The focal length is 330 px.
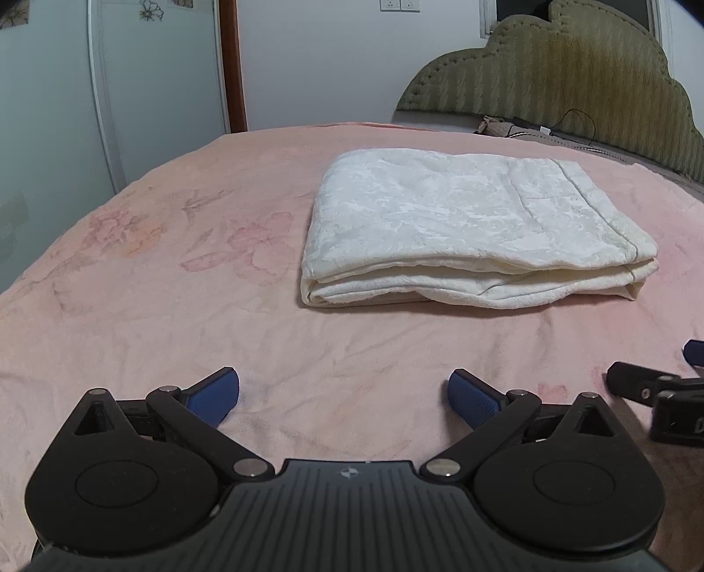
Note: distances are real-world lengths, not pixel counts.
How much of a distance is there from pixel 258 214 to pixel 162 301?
129mm

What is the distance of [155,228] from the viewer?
0.977ft

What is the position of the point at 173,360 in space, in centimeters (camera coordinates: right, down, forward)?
(-10.1, 3.6, 16.9)

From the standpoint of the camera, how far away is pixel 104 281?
9.20 inches

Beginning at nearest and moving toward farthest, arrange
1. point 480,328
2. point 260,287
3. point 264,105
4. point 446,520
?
point 446,520 < point 480,328 < point 260,287 < point 264,105

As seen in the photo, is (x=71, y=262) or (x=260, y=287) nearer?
(x=260, y=287)

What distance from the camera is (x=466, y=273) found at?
18.2 centimetres

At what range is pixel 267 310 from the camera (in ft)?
0.649

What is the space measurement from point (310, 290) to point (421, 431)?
0.105 metres

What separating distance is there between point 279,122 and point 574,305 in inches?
66.34

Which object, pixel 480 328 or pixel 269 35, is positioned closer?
pixel 480 328

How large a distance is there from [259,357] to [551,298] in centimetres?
17.7

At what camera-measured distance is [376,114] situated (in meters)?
1.371

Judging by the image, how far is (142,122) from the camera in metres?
0.837

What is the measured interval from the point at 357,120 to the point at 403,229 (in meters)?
1.468

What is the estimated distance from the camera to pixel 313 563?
0.039 metres

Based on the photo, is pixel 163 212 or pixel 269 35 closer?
pixel 163 212

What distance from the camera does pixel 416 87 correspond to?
4.004 ft

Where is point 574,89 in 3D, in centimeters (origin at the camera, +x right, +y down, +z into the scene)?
(110.0, -101.1, 103.9)

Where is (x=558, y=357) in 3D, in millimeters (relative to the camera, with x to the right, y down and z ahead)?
(118, 33, 152)

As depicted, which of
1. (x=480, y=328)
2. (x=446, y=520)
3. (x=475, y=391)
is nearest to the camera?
(x=446, y=520)

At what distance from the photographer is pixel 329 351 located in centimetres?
17.1
